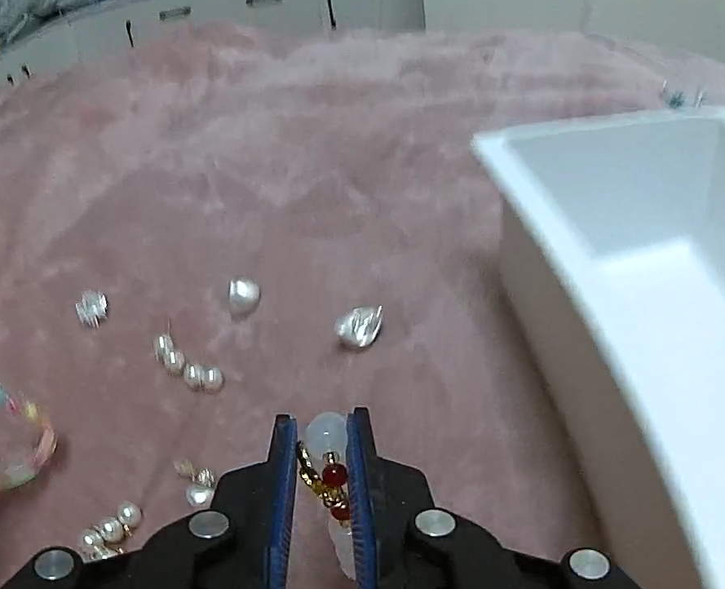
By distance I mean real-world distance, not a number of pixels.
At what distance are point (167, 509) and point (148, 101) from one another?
0.442 metres

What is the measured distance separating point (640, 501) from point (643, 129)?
7.86 inches

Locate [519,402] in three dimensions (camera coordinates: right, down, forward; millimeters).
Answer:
(77, 52, 232)

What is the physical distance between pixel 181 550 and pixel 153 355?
21.6 centimetres

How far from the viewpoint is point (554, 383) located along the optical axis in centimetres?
22.4

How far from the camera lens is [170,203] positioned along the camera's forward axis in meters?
0.348

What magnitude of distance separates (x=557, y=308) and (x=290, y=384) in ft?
0.442

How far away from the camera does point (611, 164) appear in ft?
0.821

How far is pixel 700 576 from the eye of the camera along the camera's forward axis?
89 millimetres

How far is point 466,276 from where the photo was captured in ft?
0.963

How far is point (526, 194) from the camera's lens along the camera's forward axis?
0.650ft

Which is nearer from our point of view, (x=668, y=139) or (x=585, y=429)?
(x=585, y=429)

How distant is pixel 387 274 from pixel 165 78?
0.404 metres

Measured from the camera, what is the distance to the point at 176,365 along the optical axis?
0.837ft

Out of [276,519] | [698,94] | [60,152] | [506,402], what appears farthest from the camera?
[698,94]

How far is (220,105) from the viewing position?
479mm

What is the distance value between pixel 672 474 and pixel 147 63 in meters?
0.635

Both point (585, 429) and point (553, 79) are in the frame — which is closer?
point (585, 429)

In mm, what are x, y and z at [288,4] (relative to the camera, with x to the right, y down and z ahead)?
(-220, -924, 1392)

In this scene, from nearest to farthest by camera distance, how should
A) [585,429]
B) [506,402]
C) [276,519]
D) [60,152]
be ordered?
[276,519]
[585,429]
[506,402]
[60,152]

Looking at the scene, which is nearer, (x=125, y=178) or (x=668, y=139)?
(x=668, y=139)

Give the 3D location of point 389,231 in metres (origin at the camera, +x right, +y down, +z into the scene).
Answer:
(0.018, -0.041, 0.324)

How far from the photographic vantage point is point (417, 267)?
300mm
